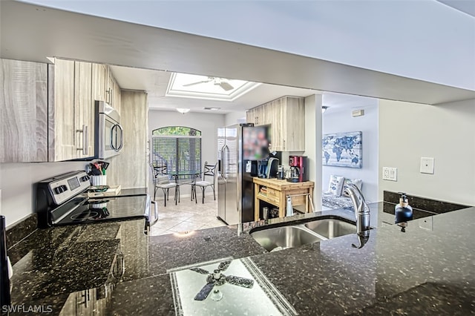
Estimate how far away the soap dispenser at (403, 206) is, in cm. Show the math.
Edges: (403, 192), (403, 223)
Actual size ≈ 20.3 cm
Apparent size = 223 − 192 = 31 px
Focal length ≈ 230 px
Depth = focal length × actual size ÷ apparent size = 230 × 20.3 ÷ 31 = 150.6 cm
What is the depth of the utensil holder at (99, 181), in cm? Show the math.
Edges: (90, 180), (106, 180)
Actual size ≈ 16.6 cm
Apparent size = 106 − 90 = 16 px
Depth = focal length × actual size ÷ apparent size = 230 × 16.6 ÷ 16 = 238.6 cm
